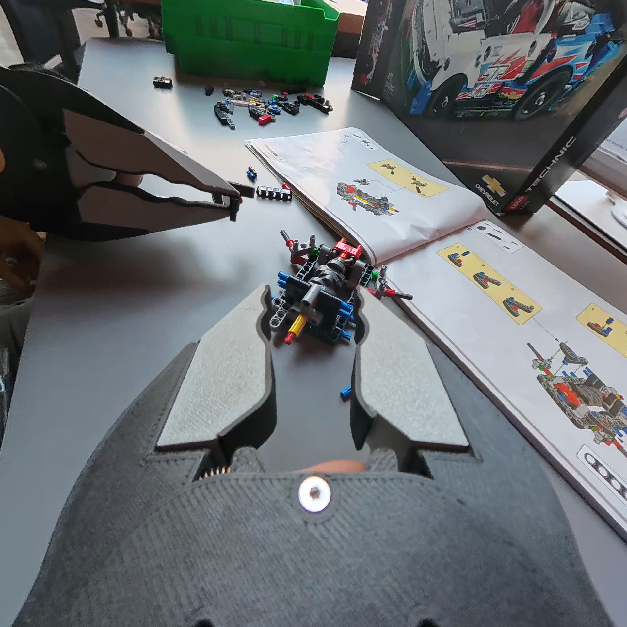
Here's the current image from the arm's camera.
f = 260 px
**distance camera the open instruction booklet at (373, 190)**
32.1 centimetres.

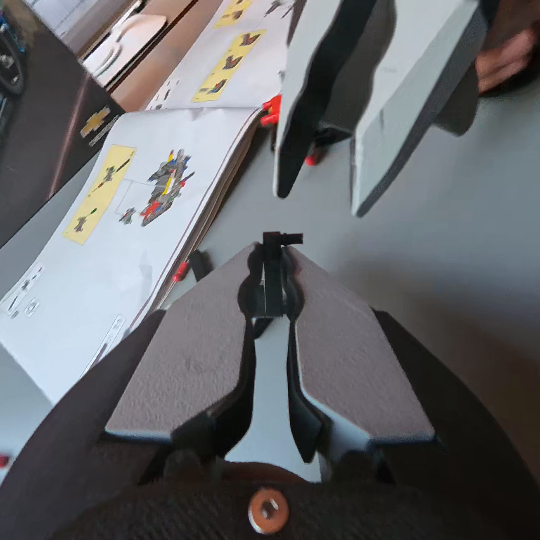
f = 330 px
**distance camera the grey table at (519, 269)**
14.5 centimetres.

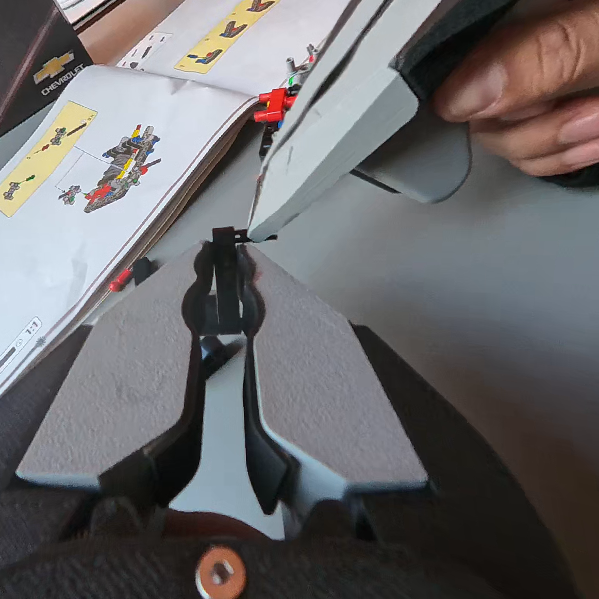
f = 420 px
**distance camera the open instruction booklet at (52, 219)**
25.7 centimetres.

